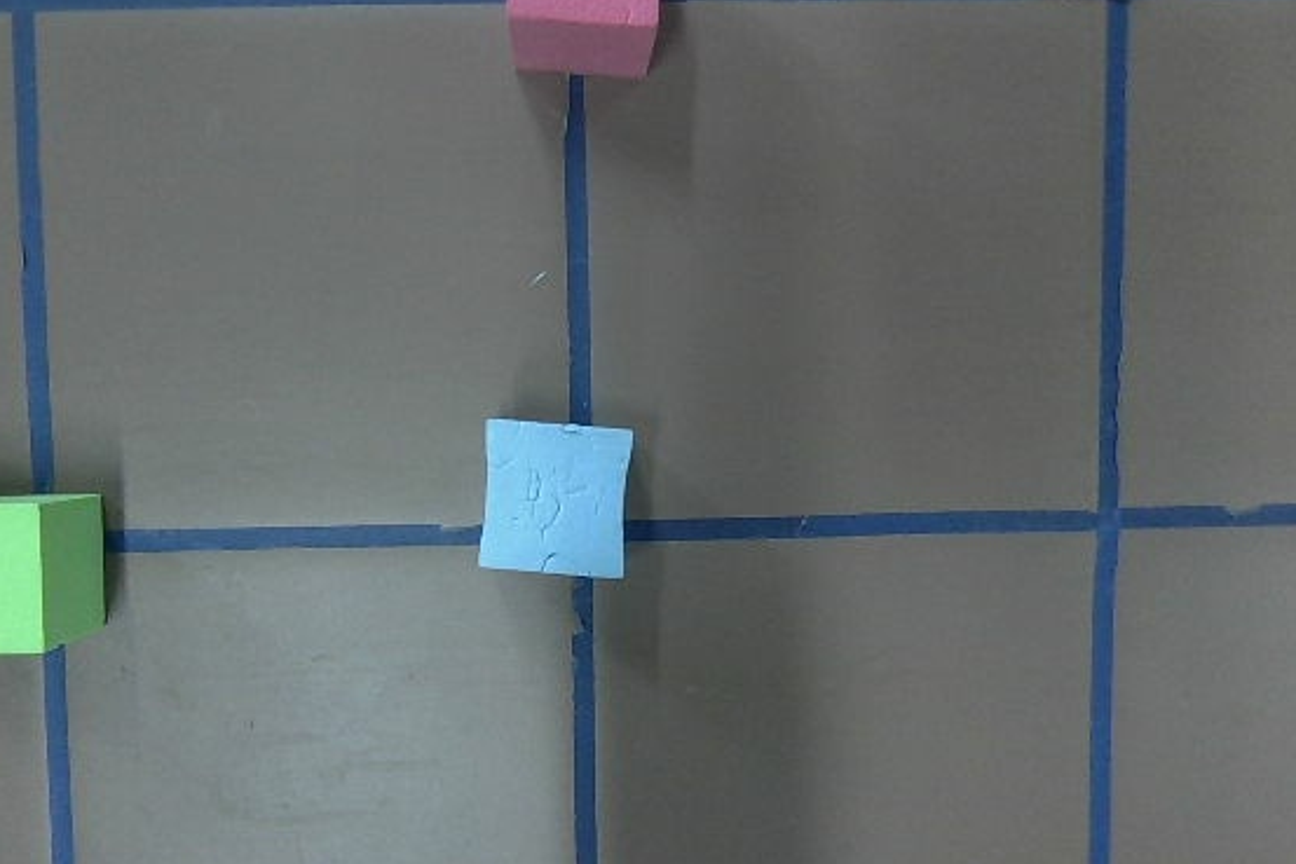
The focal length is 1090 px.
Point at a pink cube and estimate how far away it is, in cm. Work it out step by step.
Pixel: (584, 10)
Edges: (509, 15), (657, 15)
Span in pixels = 657 - 509 = 148 px
Actual span ~ 5.9 cm
Depth = focal length * actual span / span in pixels = 1090 * 5.9 / 148 = 43.5 cm
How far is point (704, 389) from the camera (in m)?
0.491
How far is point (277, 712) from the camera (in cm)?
49.7
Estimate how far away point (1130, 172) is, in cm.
48.7
